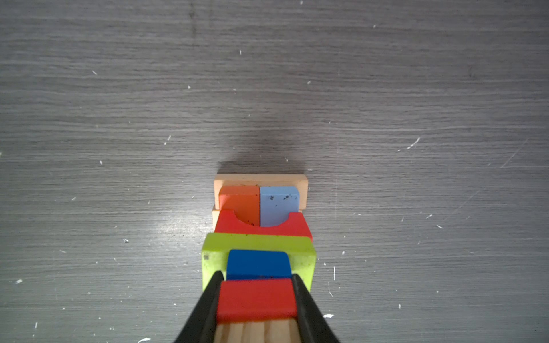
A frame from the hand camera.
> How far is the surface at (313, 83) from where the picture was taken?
The depth is 14.3 cm.
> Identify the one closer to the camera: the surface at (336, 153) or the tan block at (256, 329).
the tan block at (256, 329)
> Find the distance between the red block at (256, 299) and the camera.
Around 7.2 cm.
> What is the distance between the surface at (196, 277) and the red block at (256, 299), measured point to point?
I'd say 15.3 cm.
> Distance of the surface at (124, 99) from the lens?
Approximately 14.3 cm.
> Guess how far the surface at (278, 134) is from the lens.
It's about 15.4 cm away.
